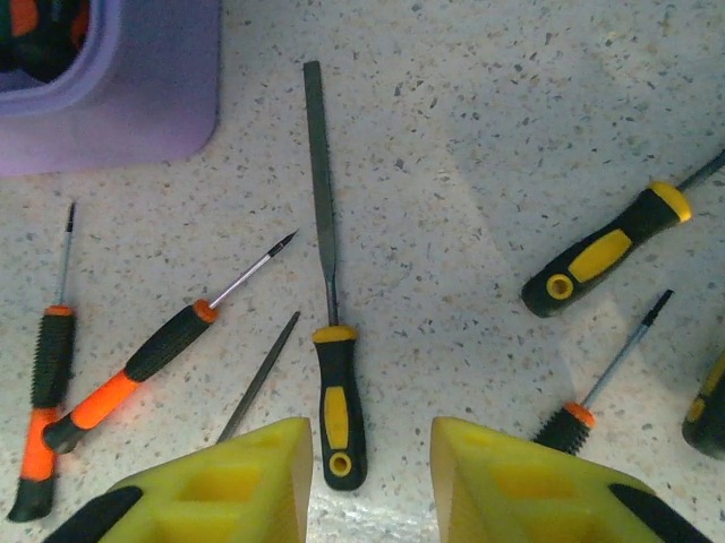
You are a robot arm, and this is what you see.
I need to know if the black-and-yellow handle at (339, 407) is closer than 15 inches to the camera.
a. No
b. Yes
b

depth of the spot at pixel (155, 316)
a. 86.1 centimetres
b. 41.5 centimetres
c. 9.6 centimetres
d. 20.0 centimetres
d

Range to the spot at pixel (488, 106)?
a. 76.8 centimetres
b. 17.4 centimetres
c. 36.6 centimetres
b

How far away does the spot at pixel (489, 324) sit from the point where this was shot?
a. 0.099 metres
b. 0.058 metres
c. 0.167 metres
c

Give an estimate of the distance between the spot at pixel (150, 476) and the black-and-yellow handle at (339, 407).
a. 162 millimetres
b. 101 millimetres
b

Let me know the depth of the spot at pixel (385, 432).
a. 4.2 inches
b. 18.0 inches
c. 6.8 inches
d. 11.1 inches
c

